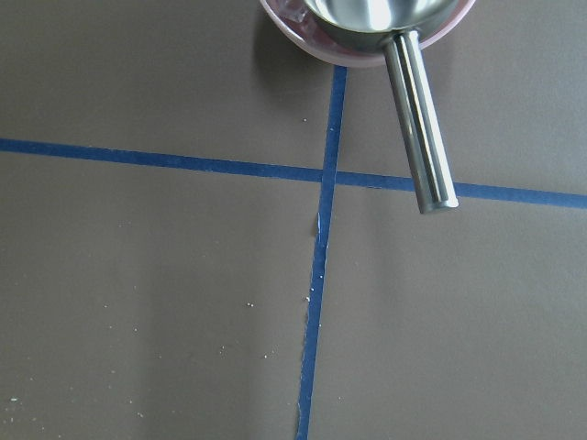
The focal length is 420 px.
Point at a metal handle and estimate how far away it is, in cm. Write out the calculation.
Position in the image: (423, 139)
Endpoints: (398, 34), (439, 210)
Apparent span = √((439 - 398)² + (210 - 34)²) = 181 px
Actual span ≈ 9.5 cm
Distance from the camera = focal length × actual span / apparent span = 420 × 9.5 / 181 = 22.0 cm
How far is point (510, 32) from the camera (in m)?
0.316
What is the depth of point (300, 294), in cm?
32.5
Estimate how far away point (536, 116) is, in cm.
31.7
